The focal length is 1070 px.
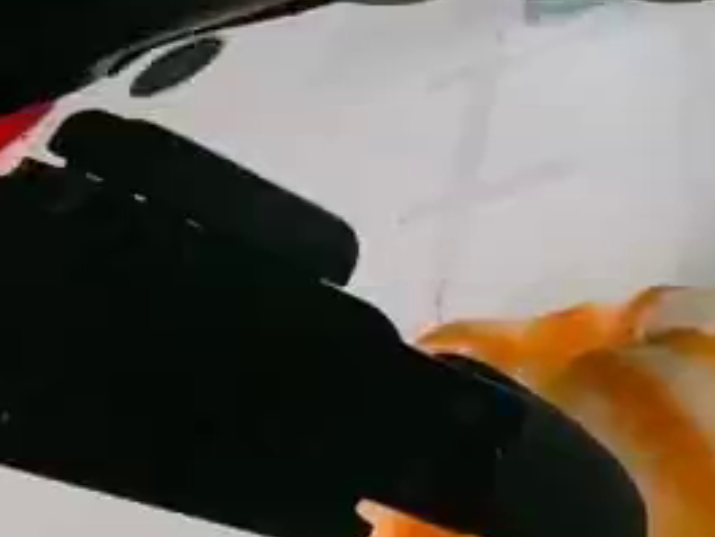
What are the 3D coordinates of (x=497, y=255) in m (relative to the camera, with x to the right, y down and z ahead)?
(0.046, -0.004, 0.343)

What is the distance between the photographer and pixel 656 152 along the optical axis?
0.342 metres

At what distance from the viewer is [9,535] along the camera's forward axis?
1.193 ft

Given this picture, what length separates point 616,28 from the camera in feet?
1.369

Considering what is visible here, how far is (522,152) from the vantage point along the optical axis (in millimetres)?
383

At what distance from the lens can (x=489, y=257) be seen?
346 millimetres

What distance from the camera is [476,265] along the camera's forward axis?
34.5cm

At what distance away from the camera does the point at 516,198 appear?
362mm

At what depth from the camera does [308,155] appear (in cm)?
46.2

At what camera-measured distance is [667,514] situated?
0.204 meters
